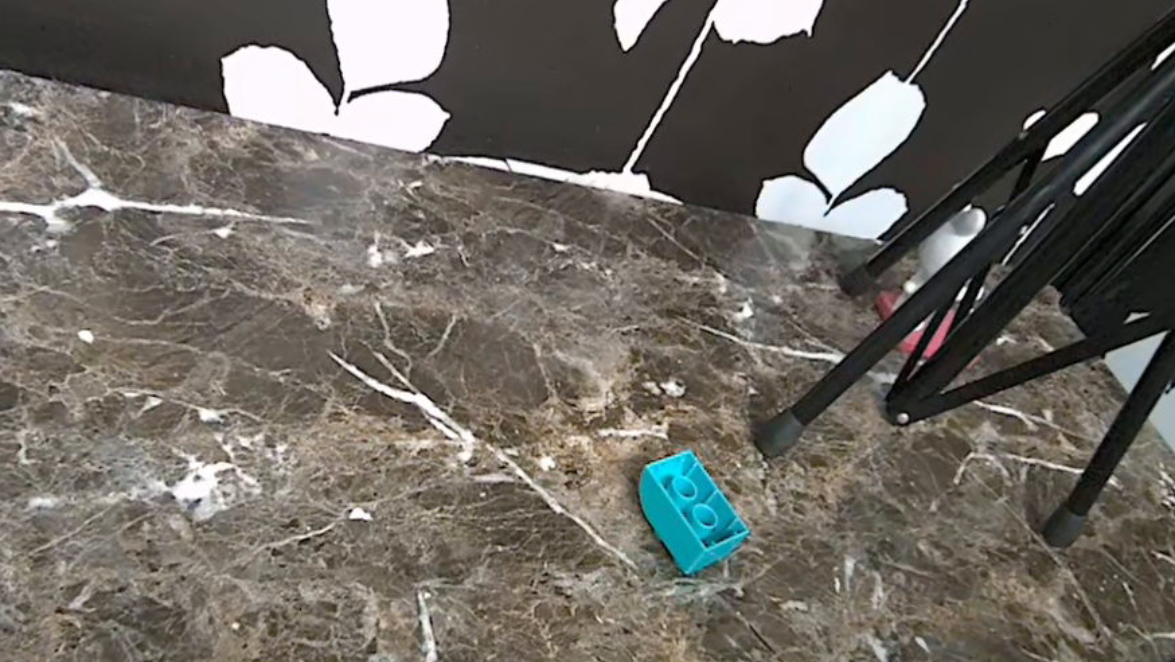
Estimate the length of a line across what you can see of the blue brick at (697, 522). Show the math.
Actual span ≈ 5.4 cm
Edge pixels: (657, 462), (720, 558)
Apparent span = √((720 - 657)² + (558 - 462)²) = 115 px
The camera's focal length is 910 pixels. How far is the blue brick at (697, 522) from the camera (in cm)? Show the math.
Distance from the camera = focal length · actual span / apparent span = 910 · 5.4 / 115 = 42.7 cm
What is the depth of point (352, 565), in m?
0.362
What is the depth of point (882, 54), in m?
0.623
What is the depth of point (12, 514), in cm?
32.3
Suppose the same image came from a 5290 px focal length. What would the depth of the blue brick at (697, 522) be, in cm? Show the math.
Distance from the camera = focal length · actual span / apparent span = 5290 · 5.4 / 115 = 248.4 cm
